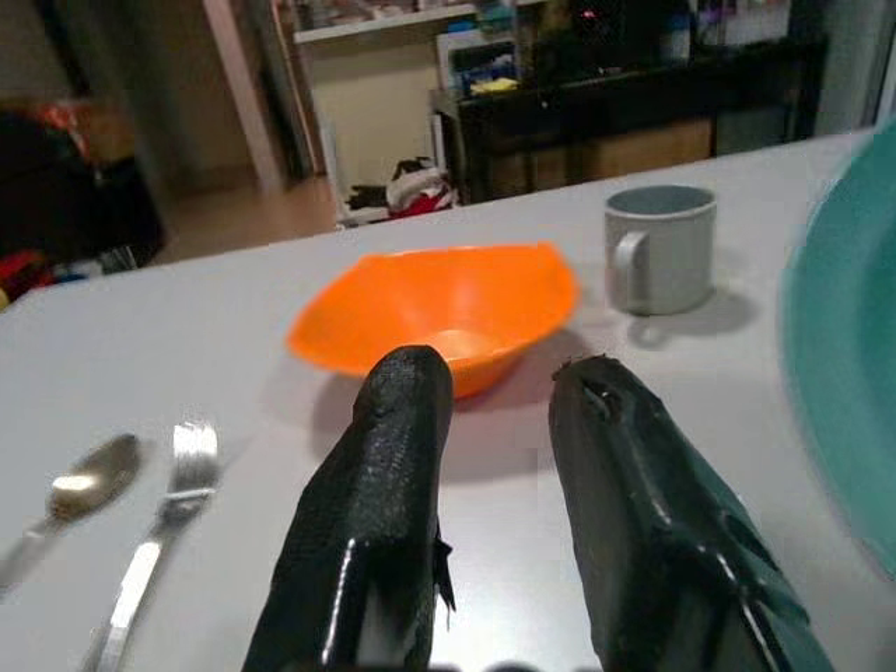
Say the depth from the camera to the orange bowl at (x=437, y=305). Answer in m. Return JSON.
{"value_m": 0.421}
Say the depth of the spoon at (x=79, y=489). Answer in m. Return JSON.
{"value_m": 0.314}
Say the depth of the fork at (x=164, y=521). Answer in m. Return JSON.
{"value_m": 0.295}
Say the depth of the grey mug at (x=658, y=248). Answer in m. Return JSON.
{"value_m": 0.381}
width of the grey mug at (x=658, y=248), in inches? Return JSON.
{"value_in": 2.9}
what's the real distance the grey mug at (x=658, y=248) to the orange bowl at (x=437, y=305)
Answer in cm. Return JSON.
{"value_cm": 16.0}
